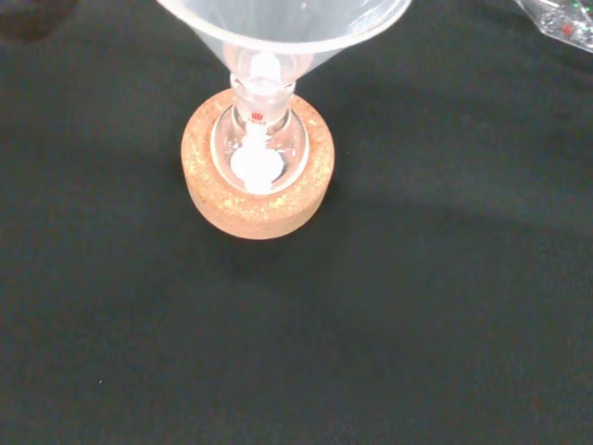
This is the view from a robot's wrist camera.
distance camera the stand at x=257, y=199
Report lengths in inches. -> 11.1 inches
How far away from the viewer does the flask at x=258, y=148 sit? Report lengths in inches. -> 10.8 inches
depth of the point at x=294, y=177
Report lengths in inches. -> 11.3 inches
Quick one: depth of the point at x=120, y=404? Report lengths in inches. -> 10.6 inches
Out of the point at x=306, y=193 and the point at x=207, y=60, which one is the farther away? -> the point at x=207, y=60
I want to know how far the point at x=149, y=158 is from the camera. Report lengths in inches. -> 12.3 inches
